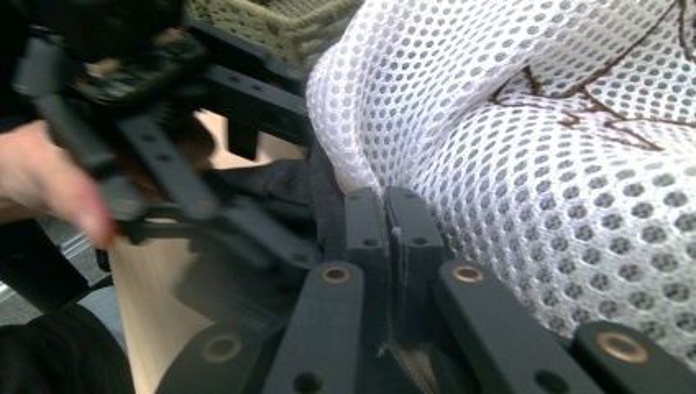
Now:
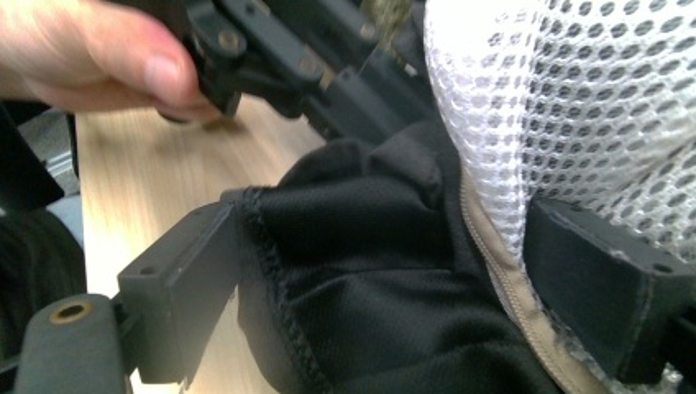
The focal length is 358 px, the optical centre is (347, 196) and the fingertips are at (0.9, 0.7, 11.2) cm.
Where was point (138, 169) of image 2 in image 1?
[160, 273]
